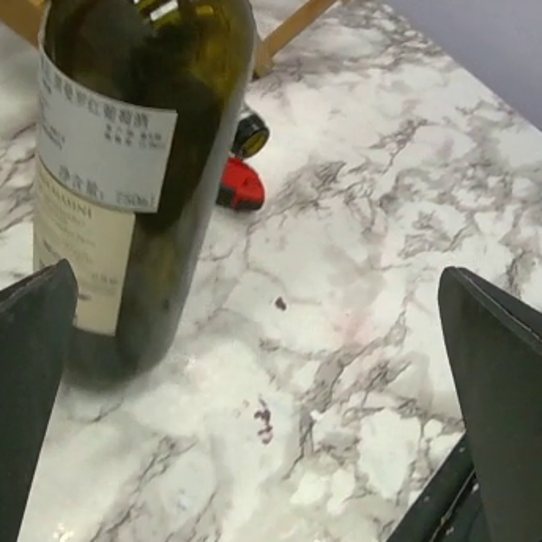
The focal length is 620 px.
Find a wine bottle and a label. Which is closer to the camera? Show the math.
Wine bottle: pixel (147, 30), depth ≈ 18.7 cm
Label: pixel (84, 233), depth ≈ 23.5 cm
Depths: 18.7 < 23.5
Closer to the camera: wine bottle
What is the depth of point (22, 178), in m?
0.397
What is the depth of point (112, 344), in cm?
28.2
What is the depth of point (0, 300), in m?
0.117
